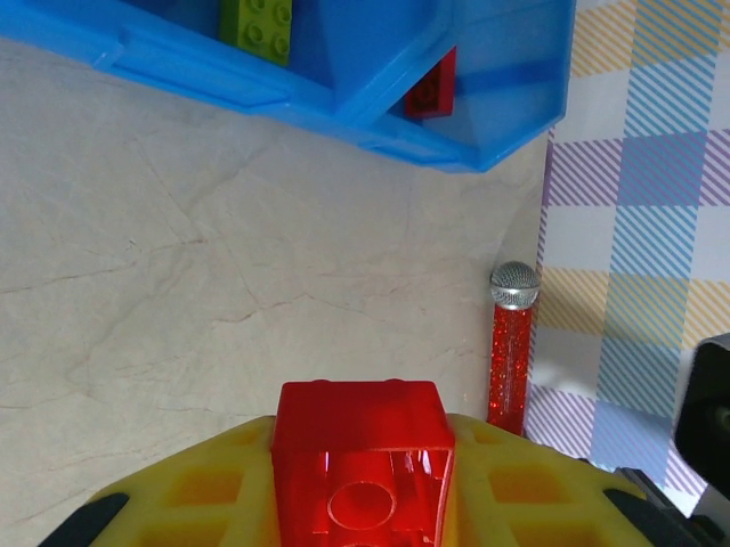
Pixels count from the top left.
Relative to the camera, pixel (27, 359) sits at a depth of 18.6 cm.
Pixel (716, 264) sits 51.6 cm from the camera.
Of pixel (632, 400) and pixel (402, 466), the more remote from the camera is pixel (632, 400).
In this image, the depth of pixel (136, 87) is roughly 20.6 cm.
